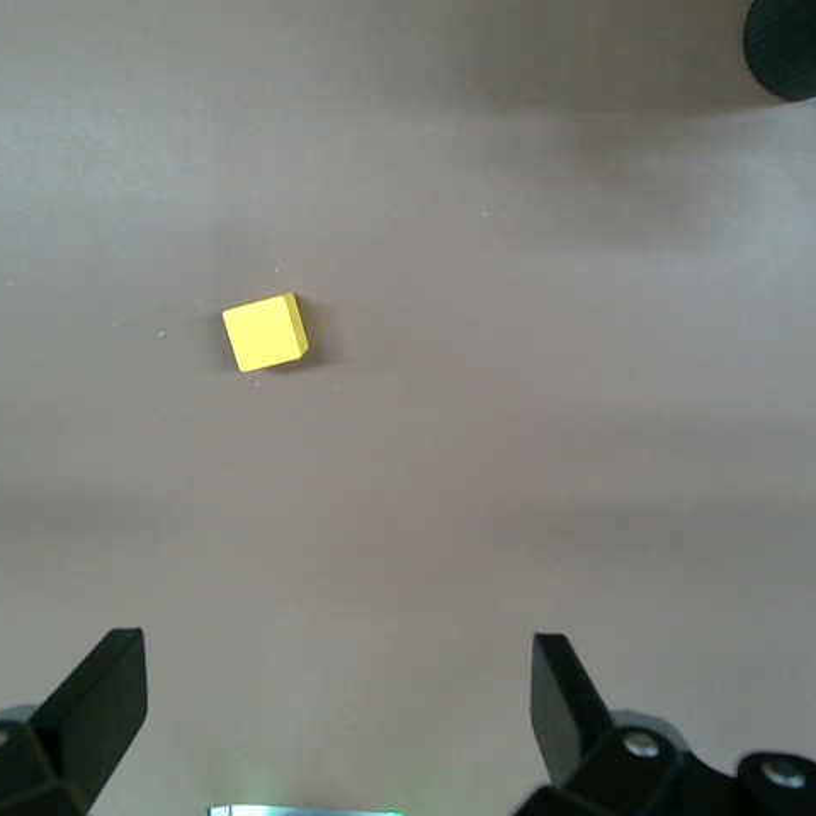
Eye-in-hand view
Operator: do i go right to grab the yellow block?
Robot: No
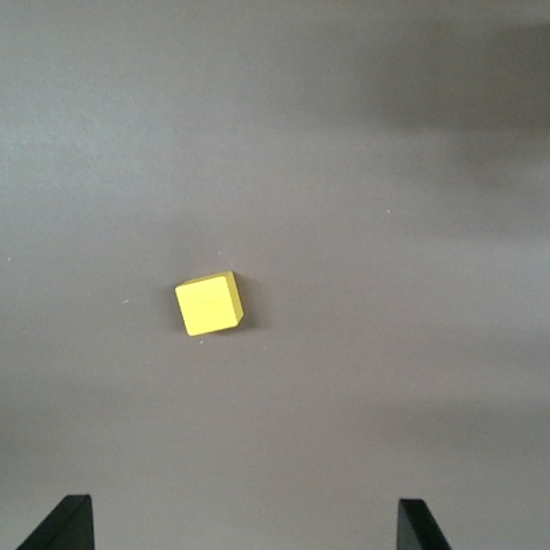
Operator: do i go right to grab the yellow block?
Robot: No
